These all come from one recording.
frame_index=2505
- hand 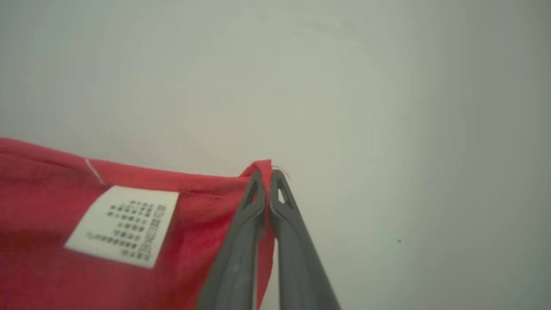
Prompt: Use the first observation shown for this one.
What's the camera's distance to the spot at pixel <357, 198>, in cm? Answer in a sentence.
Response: It's about 31.1 cm away.

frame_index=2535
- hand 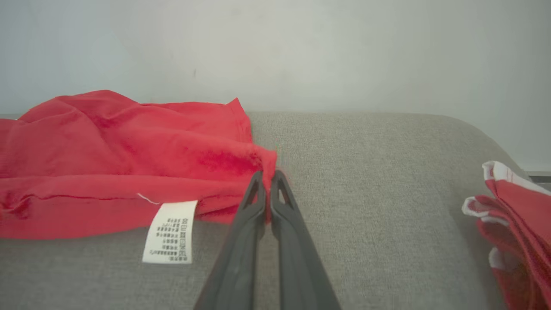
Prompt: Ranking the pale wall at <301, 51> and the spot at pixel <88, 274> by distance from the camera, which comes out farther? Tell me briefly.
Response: Farther: the pale wall at <301, 51>

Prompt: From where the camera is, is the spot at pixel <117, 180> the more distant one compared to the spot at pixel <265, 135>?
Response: Nope.

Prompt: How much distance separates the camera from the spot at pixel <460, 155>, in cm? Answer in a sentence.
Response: I'd estimate 25.5 cm.

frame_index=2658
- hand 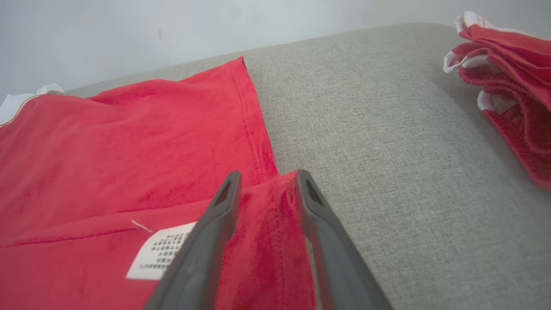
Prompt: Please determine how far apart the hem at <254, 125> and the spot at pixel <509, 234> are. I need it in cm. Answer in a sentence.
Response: I'd say 18.3 cm.

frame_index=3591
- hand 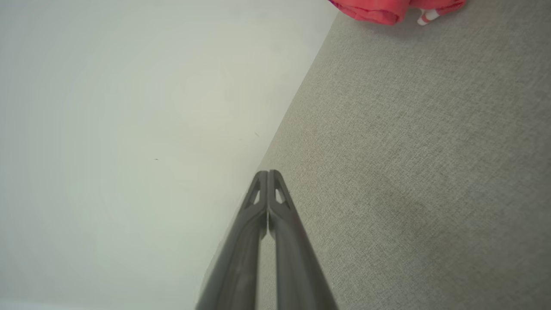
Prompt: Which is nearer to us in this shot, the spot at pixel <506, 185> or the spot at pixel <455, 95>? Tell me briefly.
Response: Looks like the spot at pixel <506, 185>.

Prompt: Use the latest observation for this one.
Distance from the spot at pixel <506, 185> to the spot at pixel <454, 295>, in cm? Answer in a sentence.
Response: My estimate is 6.8 cm.

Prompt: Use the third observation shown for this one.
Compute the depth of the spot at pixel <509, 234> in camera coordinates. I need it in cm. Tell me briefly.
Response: Depth: 11.5 cm.

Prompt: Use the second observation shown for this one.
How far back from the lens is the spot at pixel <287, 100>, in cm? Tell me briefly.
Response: Roughly 44.6 cm from the viewpoint.

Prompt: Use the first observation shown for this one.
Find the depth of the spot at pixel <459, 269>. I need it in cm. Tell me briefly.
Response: Around 32.4 cm.

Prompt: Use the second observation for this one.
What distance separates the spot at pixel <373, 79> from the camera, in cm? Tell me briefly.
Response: About 40.5 cm.

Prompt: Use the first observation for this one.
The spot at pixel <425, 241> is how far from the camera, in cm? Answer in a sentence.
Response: It's about 31.8 cm away.

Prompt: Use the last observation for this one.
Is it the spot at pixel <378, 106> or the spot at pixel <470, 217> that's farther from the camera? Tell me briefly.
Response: Farther: the spot at pixel <378, 106>

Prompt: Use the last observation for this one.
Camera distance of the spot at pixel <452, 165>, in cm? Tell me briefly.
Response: Depth: 13.6 cm.

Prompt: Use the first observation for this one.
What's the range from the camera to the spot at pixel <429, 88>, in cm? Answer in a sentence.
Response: The spot at pixel <429, 88> sits about 30.8 cm away.

